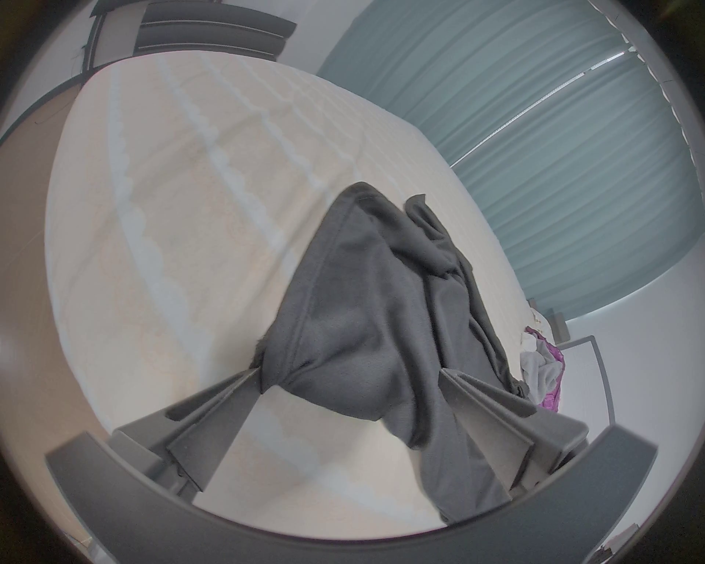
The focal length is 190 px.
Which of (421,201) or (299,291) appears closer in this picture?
(299,291)

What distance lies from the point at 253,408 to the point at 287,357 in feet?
0.106

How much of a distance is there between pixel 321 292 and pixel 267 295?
0.115 ft

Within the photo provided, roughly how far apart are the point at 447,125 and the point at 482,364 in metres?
1.611

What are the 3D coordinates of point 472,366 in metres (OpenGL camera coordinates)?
(0.160, -0.111, -0.212)

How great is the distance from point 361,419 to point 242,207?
163mm

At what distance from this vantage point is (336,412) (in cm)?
10.2

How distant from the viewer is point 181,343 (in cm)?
7.0

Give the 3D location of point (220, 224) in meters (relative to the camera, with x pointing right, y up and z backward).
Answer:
(-0.082, 0.036, -0.101)

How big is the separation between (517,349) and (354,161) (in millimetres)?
613

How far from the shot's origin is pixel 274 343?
9.2 centimetres

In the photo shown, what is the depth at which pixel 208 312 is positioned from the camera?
8.3 cm

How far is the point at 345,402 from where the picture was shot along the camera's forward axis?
0.102 meters

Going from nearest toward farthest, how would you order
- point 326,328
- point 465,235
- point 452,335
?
1. point 326,328
2. point 452,335
3. point 465,235

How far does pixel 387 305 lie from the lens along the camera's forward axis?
5.78 inches

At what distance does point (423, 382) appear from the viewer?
0.132 m

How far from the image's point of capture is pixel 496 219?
121.0cm

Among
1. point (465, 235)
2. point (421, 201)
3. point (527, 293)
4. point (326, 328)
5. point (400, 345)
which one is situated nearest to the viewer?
point (326, 328)

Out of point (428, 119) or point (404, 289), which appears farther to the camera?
point (428, 119)

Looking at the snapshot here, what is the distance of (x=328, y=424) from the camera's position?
9.6cm

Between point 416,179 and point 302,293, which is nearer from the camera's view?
point 302,293

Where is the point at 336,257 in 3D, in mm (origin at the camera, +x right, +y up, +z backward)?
(-11, 18, -142)

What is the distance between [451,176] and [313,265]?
1.017 meters
